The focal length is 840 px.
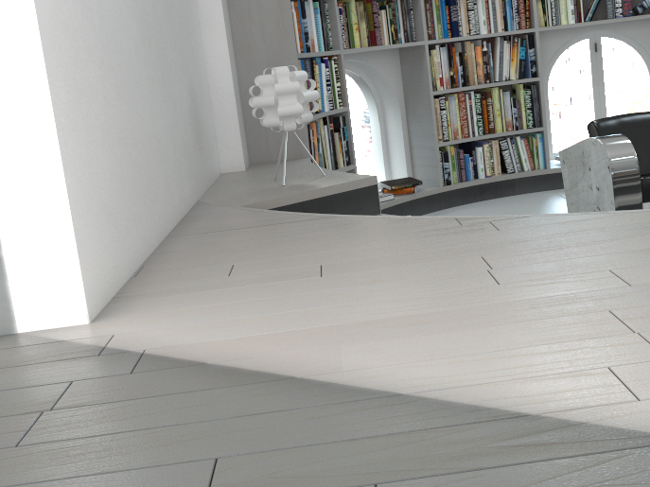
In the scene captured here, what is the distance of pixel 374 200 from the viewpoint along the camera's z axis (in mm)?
3702

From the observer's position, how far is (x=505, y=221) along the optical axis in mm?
2430

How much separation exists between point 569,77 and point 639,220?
1189 inches

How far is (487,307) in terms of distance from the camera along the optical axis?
167 centimetres

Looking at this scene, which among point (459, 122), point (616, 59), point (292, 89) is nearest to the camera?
point (292, 89)

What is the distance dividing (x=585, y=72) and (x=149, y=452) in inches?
1249

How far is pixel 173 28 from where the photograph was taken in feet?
11.5

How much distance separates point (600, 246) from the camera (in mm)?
2022

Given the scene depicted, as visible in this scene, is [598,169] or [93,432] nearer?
[93,432]

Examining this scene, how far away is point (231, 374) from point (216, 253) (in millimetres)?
1041

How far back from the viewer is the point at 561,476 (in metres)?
1.01

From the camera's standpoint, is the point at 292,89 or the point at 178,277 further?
the point at 292,89

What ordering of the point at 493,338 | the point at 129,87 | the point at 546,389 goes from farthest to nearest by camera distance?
the point at 129,87
the point at 493,338
the point at 546,389

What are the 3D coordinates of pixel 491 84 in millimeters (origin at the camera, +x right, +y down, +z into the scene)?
(1285, -1226, 6359)

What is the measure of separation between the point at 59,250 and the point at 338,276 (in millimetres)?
648

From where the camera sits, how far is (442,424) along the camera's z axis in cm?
120

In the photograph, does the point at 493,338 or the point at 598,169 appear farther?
the point at 598,169

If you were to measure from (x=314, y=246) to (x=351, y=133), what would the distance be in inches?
129

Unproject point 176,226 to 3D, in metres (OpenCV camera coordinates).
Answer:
(-0.53, -0.06, 3.06)

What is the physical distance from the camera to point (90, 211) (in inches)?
80.5

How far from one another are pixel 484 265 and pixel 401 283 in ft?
0.71

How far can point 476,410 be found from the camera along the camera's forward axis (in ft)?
4.01

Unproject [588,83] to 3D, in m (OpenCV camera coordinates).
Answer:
(9.86, -5.98, 30.69)
